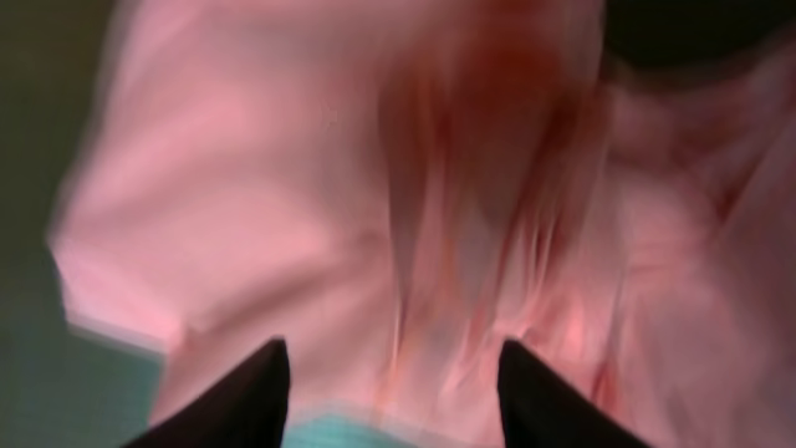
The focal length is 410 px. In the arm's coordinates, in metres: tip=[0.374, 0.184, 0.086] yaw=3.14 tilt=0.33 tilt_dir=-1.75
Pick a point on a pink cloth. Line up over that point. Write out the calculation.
Pink cloth: pixel (371, 186)
Where the gripper would land: (383, 276)
Gap right in the picture ≈ -0.005 m
Gap up in the picture ≈ 0.041 m
Picture right, in the arm's axes = (cos(yaw), sin(yaw)) = (cos(3.14), sin(3.14)) = (-1.000, 0.002)
Picture up, in the arm's axes = (-sin(yaw), cos(yaw)) = (-0.002, -1.000)
Move = gap right × picture right + gap up × picture up = -0.005 × (-1.000, 0.002) + 0.041 × (-0.002, -1.000) = (0.005, -0.041) m
Goal = tip + move = (0.374, 0.184) + (0.005, -0.041) = (0.379, 0.143) m
Distance to move = √(0.005² + (-0.041)²) = 0.041 m
Already lined up (within 0.02 m)? 0.041 ≥ 0.02, so no
